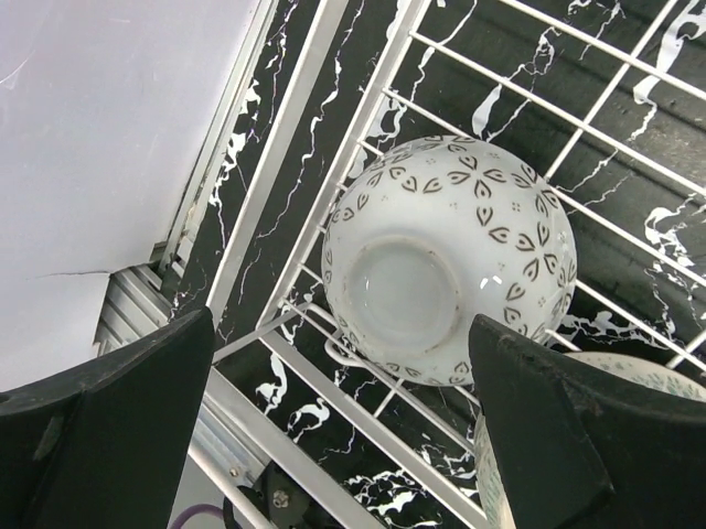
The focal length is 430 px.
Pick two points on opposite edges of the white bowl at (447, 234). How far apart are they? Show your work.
Actual span ≈ 10.2 cm
Edges: (337, 319), (553, 196)
Span in the image = √((553 - 337)² + (319 - 196)²) = 249 px
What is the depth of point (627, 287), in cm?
21.5
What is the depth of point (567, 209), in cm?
21.9
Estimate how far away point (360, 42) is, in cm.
24.9
